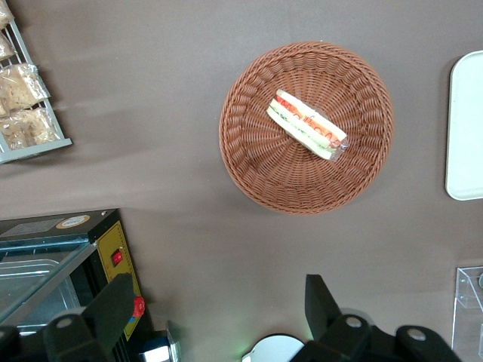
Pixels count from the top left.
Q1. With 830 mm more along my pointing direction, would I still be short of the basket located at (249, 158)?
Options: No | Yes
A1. No

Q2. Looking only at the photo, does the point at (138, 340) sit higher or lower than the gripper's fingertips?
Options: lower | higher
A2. lower

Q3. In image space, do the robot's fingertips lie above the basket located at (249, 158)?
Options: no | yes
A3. no

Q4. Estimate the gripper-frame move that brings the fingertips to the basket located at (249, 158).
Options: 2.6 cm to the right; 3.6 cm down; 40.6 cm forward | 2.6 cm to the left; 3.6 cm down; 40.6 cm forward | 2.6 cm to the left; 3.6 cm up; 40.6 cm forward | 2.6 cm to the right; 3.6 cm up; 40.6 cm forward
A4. 2.6 cm to the right; 3.6 cm up; 40.6 cm forward

